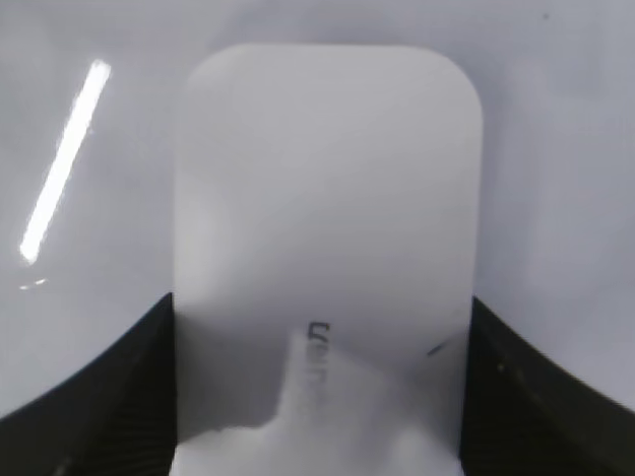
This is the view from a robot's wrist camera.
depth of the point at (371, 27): 5 inches.
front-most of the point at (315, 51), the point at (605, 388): The point at (315, 51).
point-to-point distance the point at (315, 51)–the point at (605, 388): 4 inches.
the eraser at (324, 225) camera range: 4 inches.
